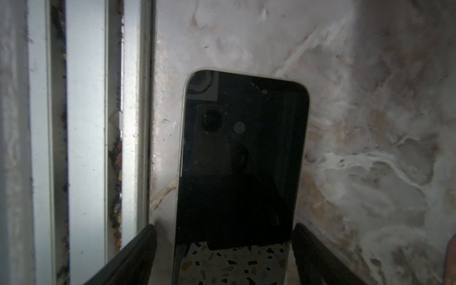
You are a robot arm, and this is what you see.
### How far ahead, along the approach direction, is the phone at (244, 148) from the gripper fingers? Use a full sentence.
Looking down the gripper's axis, the fingertips are behind the phone at (244, 148) by 0.8 in.

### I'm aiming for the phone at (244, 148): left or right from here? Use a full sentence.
To line up with the phone at (244, 148), the gripper must shift right.

